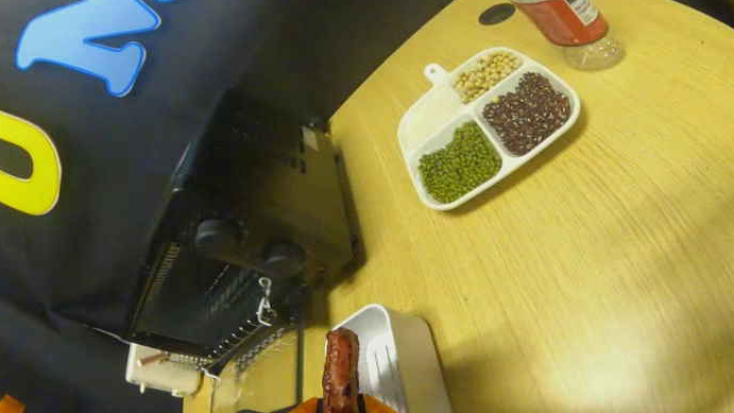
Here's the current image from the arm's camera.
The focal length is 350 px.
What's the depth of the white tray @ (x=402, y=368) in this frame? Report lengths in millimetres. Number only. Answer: 168
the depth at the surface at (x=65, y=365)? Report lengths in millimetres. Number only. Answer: 579
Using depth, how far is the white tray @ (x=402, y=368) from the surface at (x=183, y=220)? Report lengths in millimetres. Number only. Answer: 195
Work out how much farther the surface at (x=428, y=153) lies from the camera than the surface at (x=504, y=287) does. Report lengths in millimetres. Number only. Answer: 103
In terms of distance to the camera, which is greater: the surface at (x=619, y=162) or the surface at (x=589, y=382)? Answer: surface at (x=619, y=162)
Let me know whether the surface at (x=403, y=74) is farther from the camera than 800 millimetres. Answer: No.
